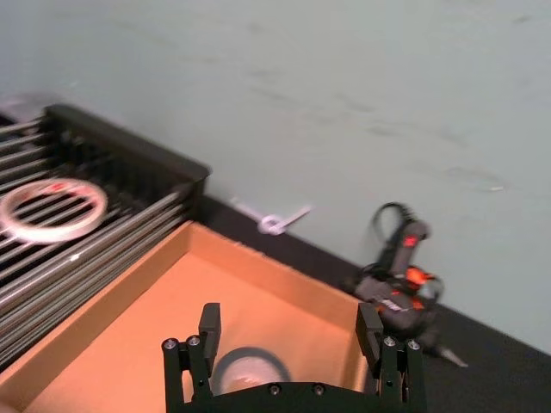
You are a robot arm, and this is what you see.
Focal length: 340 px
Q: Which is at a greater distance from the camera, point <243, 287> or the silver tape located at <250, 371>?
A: Point <243, 287>
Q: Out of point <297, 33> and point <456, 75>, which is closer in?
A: Point <456, 75>
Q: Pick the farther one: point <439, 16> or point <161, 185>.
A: Point <161, 185>
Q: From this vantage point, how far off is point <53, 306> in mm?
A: Approximately 226 millimetres
